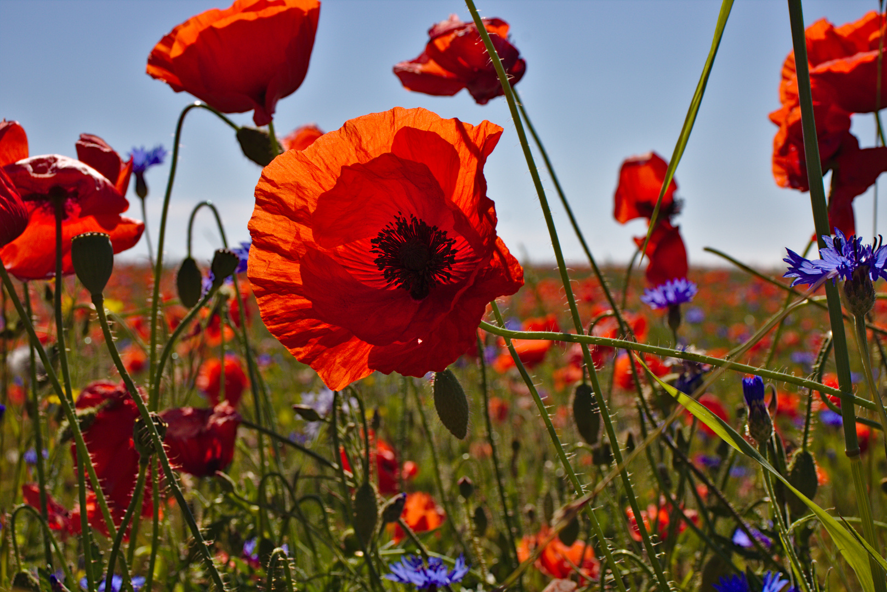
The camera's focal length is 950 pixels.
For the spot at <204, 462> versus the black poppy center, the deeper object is the spot at <204, 462>.
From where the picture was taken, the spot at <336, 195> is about 0.217 meters away.
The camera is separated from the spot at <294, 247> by 0.219 meters.
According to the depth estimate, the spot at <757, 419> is 0.230 meters from the camera.
